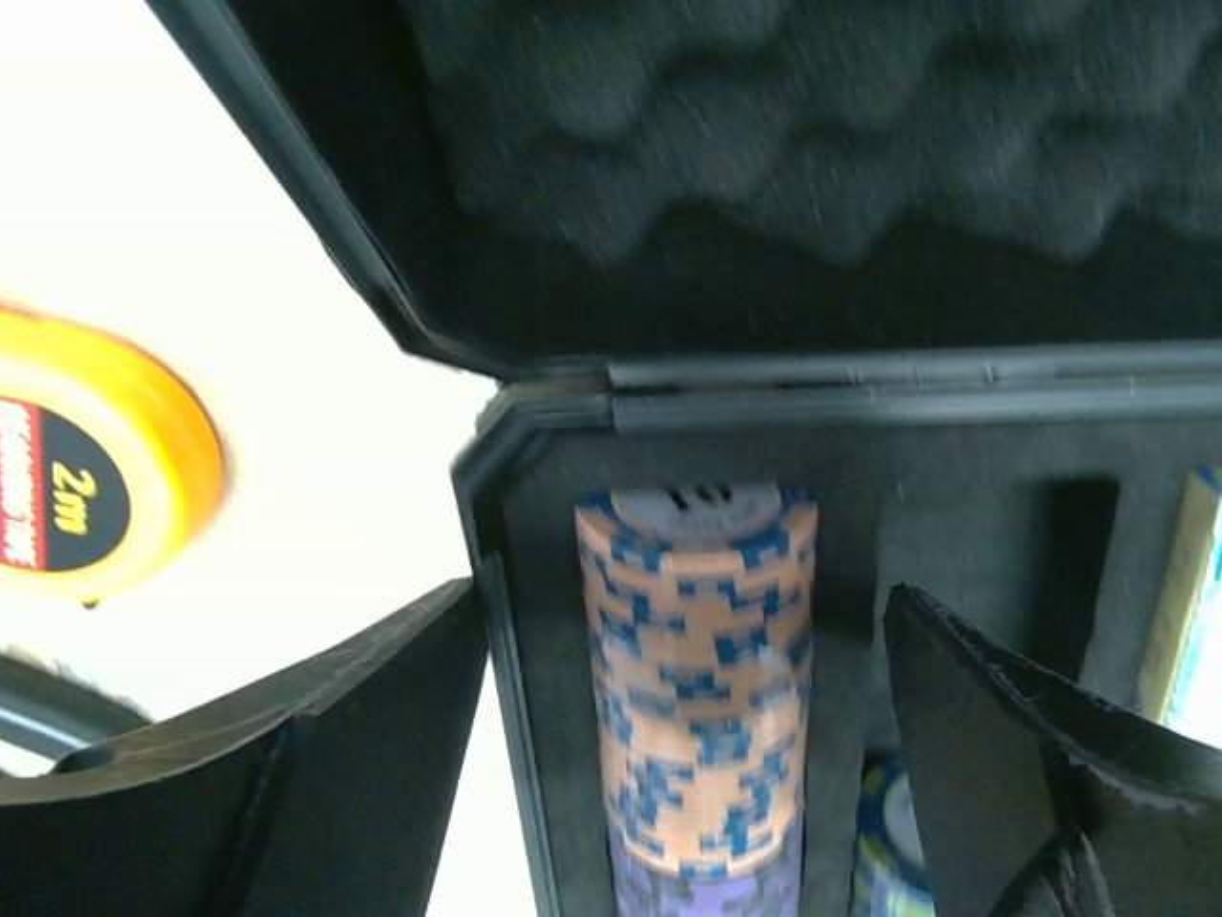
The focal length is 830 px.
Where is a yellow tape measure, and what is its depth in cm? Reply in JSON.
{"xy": [62, 440], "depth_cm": 15.5}
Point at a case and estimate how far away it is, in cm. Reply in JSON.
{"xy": [963, 262], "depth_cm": 11.7}
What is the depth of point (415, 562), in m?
0.196
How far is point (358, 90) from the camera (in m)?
0.079
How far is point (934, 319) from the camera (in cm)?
11.7
